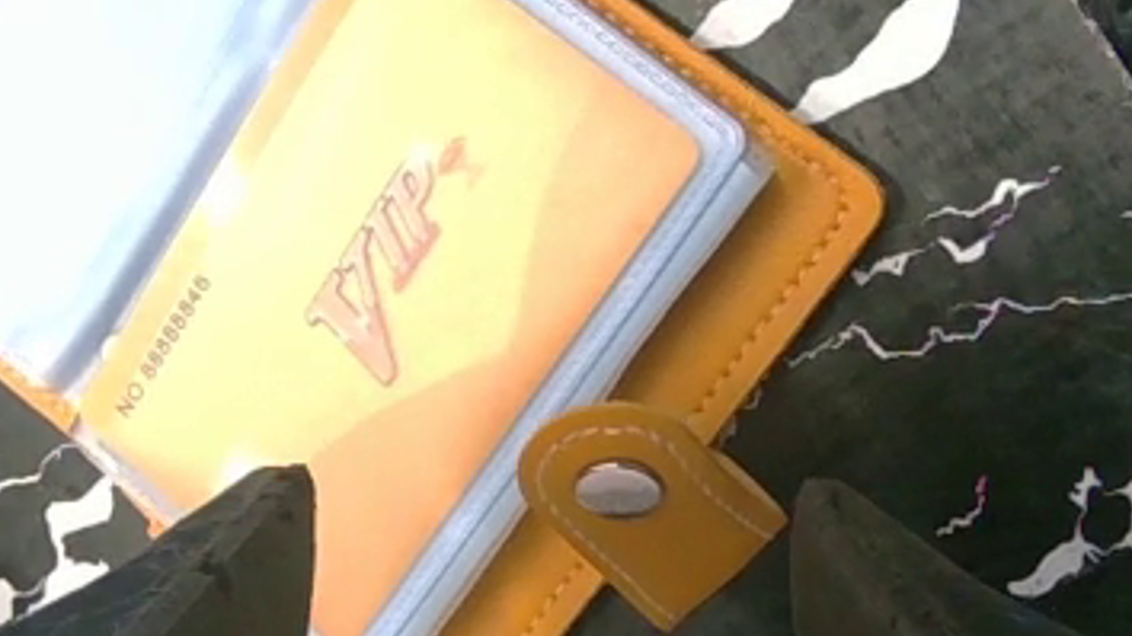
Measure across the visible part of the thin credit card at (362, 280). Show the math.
Physical size ≈ 5.4 cm
Edge pixels: (214, 173), (528, 399)
Size in pixels = sqrt((528 - 214)^2 + (399 - 173)^2) = 387 px
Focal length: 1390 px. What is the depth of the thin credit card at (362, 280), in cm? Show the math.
Depth = focal length * physical size / size in pixels = 1390 * 5.4 / 387 = 19.4 cm
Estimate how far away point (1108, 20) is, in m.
0.172
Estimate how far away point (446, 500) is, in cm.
18.3
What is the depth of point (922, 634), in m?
0.097
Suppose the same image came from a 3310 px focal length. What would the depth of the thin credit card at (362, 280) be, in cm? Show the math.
Depth = focal length * physical size / size in pixels = 3310 * 5.4 / 387 = 46.2 cm
